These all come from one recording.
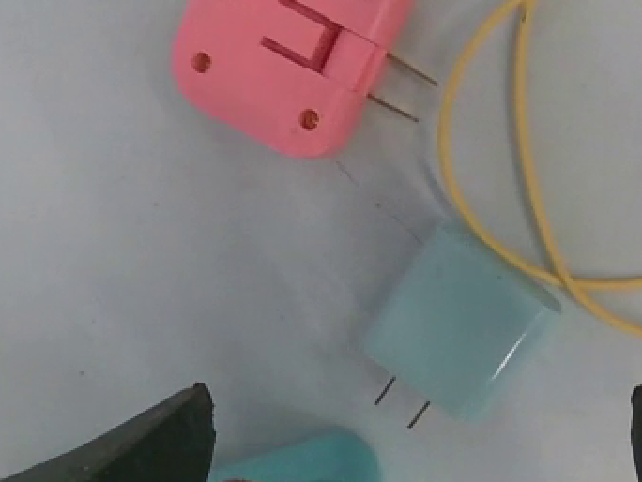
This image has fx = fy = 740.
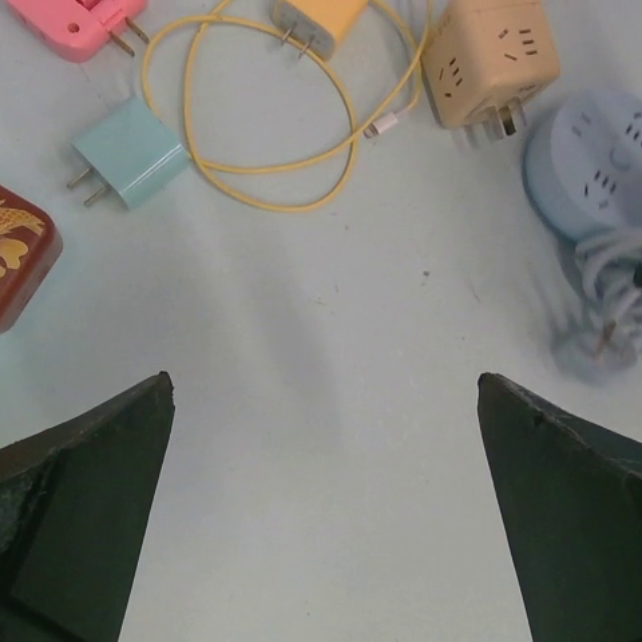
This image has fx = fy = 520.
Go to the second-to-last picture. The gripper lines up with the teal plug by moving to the right.
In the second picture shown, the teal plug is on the left.
